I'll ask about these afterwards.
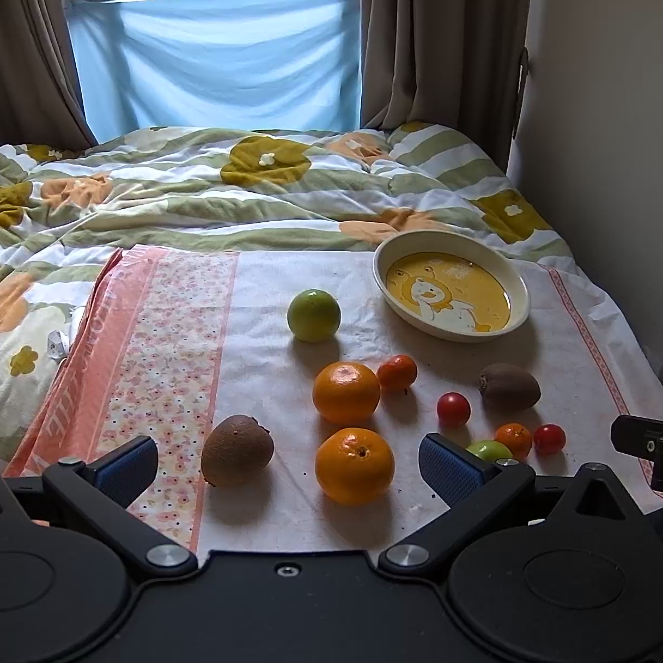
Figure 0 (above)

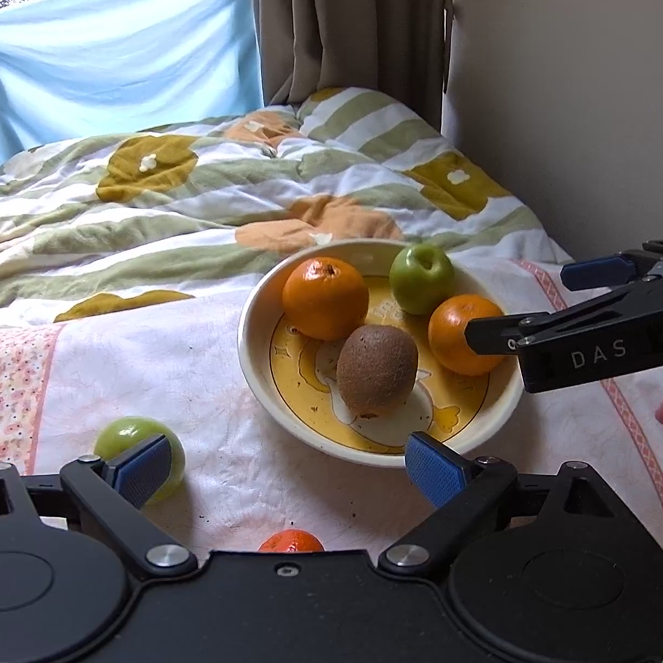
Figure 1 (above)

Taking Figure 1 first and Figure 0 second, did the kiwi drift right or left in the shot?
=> left
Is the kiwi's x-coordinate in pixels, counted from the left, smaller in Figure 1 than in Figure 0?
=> no
